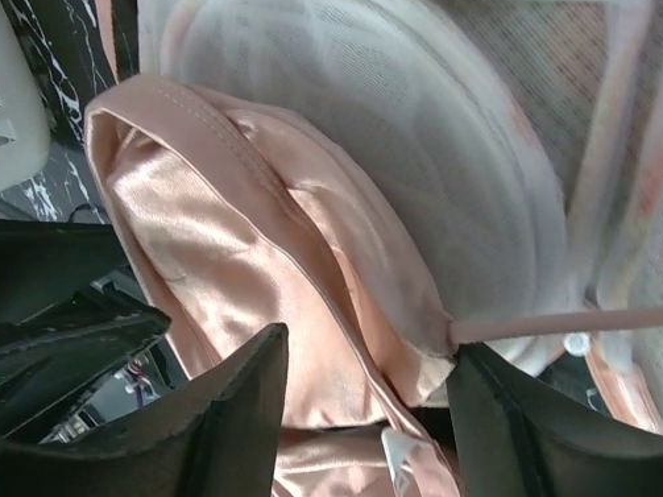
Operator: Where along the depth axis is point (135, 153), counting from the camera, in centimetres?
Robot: around 15.0 centimetres
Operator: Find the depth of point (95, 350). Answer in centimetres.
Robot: around 16.1 centimetres
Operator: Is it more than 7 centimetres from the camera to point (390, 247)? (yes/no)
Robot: yes
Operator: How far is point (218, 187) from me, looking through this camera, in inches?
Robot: around 5.2 inches
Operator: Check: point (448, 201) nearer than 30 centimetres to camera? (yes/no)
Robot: yes
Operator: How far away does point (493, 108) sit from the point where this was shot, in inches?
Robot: around 4.2 inches
